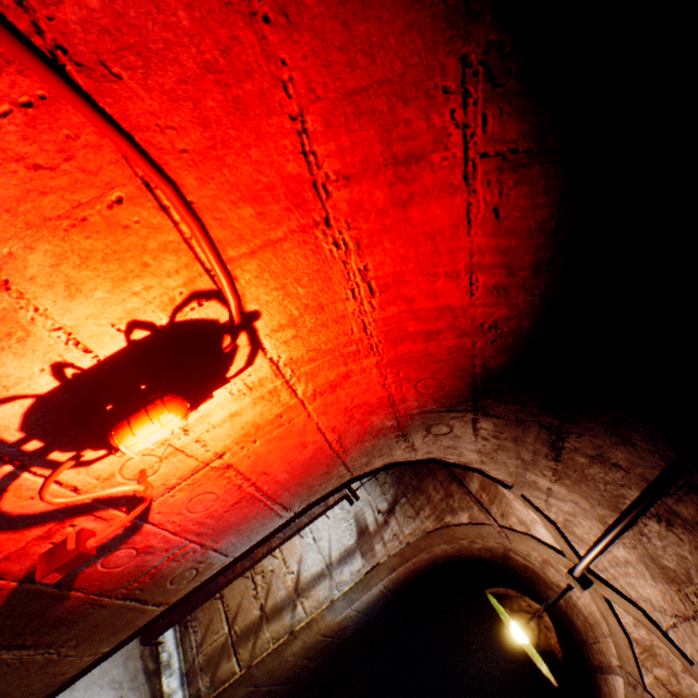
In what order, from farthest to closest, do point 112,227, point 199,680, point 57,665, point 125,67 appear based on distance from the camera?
point 199,680
point 57,665
point 112,227
point 125,67

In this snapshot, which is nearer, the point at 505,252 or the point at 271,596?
the point at 505,252

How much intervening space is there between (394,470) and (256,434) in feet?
8.33

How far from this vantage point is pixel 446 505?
3.04m

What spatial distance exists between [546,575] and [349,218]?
313 centimetres

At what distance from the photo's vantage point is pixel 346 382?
1268 millimetres

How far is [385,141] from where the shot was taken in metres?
0.72

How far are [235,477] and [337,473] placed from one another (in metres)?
0.52

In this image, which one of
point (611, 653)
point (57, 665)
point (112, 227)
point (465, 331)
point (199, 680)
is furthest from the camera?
point (199, 680)

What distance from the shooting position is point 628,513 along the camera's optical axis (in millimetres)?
964

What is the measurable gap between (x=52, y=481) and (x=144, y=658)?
3.19m

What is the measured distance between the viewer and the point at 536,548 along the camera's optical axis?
2.41 m

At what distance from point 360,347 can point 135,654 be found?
138 inches

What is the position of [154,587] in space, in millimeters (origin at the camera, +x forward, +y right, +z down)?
(1448, -808, 989)

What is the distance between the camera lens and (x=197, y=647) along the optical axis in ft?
10.0

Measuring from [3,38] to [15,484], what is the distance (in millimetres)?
966

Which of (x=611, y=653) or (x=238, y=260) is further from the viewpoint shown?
(x=611, y=653)

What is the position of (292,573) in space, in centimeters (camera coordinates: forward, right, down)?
(324, -52, 208)

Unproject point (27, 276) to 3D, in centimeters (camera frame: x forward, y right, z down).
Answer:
(68, -63, -14)

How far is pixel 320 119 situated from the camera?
688mm

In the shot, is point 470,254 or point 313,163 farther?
point 470,254

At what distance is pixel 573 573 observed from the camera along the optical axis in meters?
1.96

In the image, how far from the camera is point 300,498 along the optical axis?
1646mm
